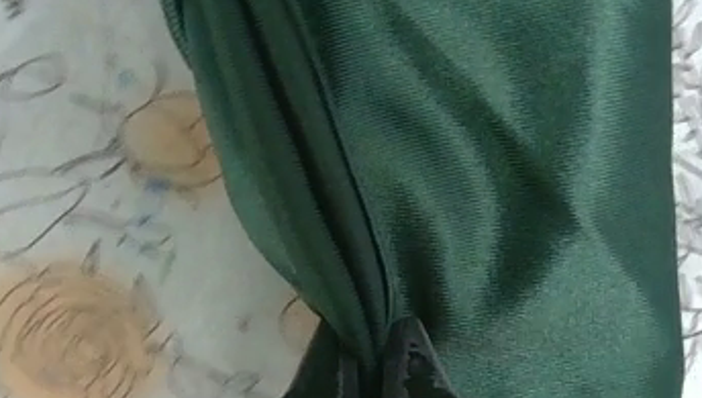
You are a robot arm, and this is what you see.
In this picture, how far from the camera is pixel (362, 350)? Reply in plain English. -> In this image, the depth of pixel (362, 350) is roughly 4.9 inches.
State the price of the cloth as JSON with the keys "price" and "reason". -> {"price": null, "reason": "The photo doesn't show what the cloth cost, so I can't tell."}
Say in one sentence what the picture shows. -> A gripper's dark jaws are at a gathered fold of dark green, slightly shiny cloth lying on a pale surface with a floral pattern.
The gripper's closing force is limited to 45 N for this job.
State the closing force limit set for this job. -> 45 N
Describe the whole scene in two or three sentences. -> A dark green cloth with a slight sheen covers the middle and right of the view, with its folds drawn together near the gripper's jaws at the bottom. Beneath it is a pale surface printed with orange-tan flowers, dark line drawings and small touches of blue.
